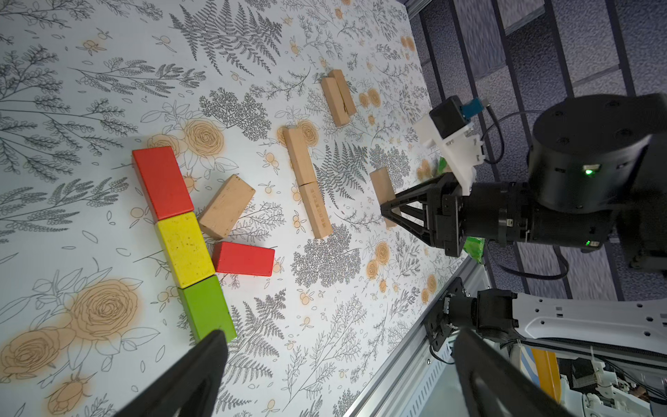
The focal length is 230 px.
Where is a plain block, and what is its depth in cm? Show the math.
Location: (227, 206)
Edges: (213, 198), (239, 217)
Size in the image = √((239 - 213)² + (217 - 198)²) = 32 px
True size ≈ 3.1 cm
Distance = focal length × true size / size in the image = 230 × 3.1 / 32 = 22.3 cm
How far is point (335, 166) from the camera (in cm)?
39.0
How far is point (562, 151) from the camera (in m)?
0.158
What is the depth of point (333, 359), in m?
0.327
